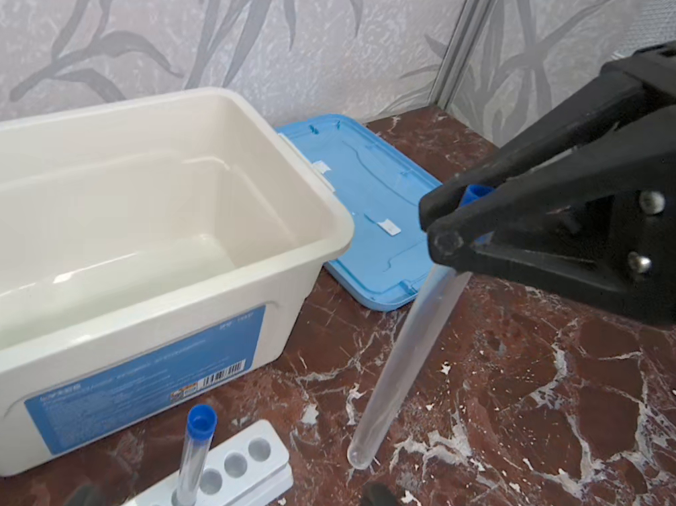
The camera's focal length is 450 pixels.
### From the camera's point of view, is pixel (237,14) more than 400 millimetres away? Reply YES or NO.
YES

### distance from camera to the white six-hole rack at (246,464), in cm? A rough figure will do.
About 33 centimetres from the camera.

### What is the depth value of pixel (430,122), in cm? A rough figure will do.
Pixel (430,122) sits about 87 centimetres away.

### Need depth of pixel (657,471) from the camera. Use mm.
494 millimetres from the camera.

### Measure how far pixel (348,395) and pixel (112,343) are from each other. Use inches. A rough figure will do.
10 inches

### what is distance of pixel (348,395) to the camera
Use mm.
Depth: 454 millimetres.

